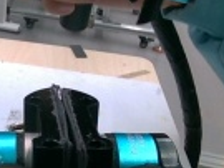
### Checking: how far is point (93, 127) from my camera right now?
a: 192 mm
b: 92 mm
b

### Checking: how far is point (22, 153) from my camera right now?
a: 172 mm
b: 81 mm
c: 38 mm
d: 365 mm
b

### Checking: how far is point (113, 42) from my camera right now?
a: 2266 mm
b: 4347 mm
a

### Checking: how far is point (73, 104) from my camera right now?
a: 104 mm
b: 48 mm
a

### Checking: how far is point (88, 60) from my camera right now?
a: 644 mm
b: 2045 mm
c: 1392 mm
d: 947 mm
a

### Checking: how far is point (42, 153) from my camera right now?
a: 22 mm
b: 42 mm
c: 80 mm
c

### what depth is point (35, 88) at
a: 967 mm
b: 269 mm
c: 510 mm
c

